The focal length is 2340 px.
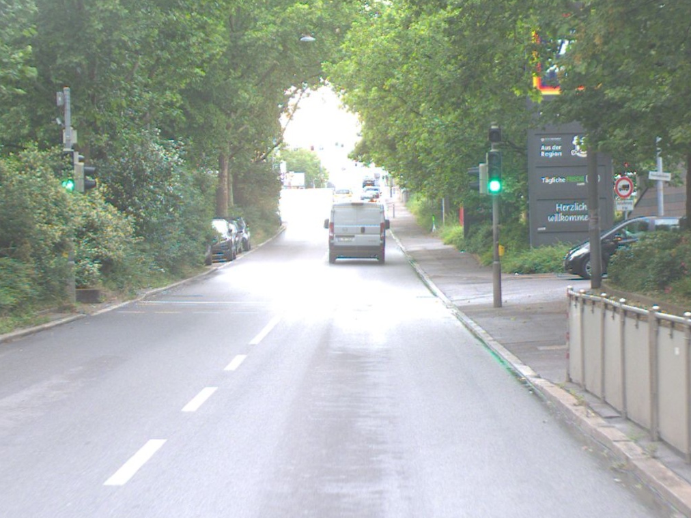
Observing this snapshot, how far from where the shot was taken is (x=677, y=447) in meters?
15.8

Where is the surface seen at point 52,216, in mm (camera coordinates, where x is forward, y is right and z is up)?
(37215, -4637, 662)

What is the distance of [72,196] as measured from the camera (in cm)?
3994

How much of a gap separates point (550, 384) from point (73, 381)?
16.0ft

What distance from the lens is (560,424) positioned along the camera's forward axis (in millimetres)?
18812

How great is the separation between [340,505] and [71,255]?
26.8m

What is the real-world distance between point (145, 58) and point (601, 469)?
130ft

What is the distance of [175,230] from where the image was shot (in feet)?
198

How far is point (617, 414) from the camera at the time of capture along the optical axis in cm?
1846

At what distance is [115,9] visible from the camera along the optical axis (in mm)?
49193

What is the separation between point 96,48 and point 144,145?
9.77 m

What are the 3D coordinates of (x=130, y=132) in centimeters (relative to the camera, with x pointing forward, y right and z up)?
(5777, -531, 309)

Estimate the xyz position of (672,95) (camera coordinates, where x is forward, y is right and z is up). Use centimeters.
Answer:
(4267, 598, 296)

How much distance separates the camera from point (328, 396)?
21.8 meters

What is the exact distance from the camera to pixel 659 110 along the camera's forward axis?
42610 mm

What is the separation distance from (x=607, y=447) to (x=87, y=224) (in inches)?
900

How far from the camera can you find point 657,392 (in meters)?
17.2
